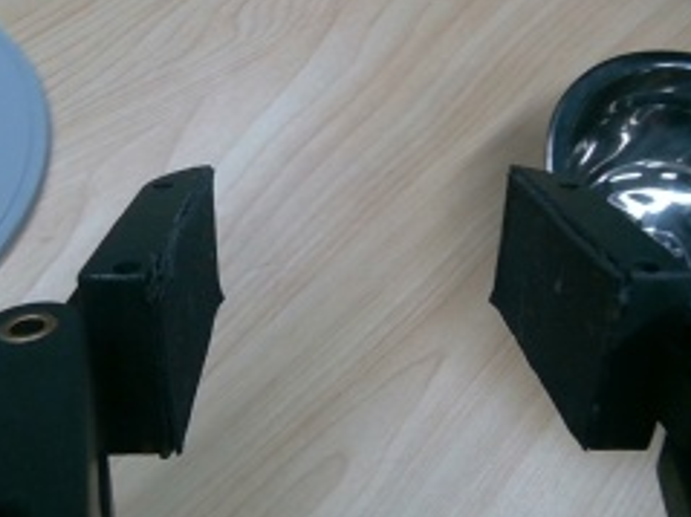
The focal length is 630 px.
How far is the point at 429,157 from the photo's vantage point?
25.4 cm

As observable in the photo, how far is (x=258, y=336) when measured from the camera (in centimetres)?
20.9

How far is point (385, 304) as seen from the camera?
22.3 centimetres

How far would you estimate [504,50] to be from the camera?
0.288m

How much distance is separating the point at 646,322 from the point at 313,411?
13.8 centimetres

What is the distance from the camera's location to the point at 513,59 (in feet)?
0.942

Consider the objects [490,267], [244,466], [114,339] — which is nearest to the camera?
[114,339]

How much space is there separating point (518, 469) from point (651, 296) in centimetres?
14.5

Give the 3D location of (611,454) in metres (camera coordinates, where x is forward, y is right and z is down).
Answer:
(0.215, 0.089, 0.066)

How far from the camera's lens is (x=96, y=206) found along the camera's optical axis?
0.714ft

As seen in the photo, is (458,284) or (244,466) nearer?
(244,466)

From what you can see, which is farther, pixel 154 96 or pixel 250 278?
pixel 154 96

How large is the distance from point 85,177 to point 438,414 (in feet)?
0.489

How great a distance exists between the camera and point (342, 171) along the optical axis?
0.798 ft

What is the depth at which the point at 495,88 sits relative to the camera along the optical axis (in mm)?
277

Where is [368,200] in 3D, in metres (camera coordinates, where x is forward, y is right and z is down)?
(0.240, 0.009, -0.022)

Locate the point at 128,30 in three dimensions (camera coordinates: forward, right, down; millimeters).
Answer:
(254, -90, -95)

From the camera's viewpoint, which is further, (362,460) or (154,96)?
(154,96)

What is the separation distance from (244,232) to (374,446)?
86mm

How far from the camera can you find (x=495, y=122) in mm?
268

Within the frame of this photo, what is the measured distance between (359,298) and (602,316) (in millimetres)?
143

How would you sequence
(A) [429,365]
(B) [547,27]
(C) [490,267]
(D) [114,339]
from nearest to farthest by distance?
(D) [114,339] < (A) [429,365] < (C) [490,267] < (B) [547,27]

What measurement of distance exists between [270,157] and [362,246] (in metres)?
0.050
